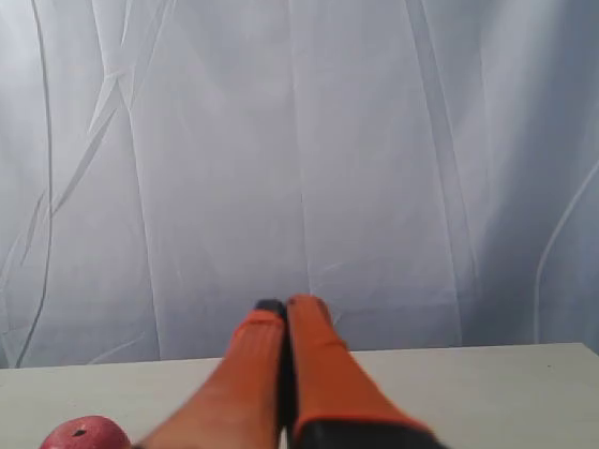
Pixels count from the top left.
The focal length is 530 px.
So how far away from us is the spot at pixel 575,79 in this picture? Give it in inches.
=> 30.1
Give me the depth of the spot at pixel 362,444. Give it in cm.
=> 6.6
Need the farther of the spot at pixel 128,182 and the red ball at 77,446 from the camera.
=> spot at pixel 128,182
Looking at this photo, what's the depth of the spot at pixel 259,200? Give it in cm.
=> 82.5
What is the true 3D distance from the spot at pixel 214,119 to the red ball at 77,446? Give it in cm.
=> 50.0
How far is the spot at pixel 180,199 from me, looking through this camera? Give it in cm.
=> 82.7
